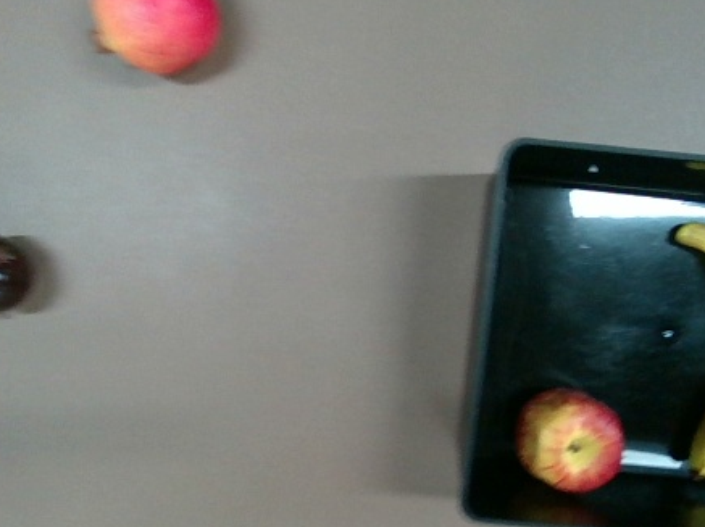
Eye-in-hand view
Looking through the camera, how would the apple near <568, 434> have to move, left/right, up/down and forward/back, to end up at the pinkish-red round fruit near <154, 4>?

272 millimeters left, 276 millimeters up, 40 millimeters back

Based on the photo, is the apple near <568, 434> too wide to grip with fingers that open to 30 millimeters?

Yes

